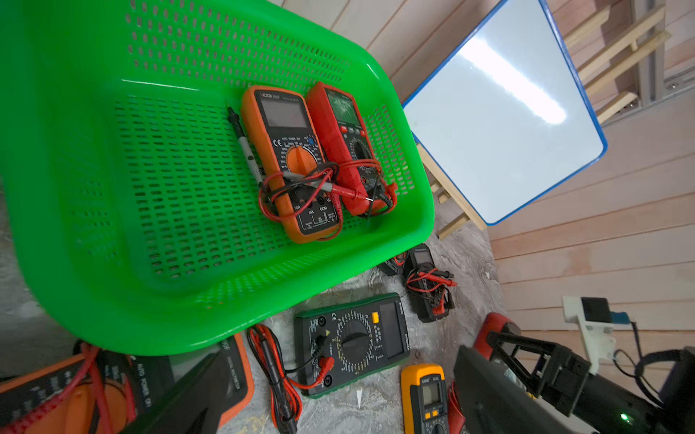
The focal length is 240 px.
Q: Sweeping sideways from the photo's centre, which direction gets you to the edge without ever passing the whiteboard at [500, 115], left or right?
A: left
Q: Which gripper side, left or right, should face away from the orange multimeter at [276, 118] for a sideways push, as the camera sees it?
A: right
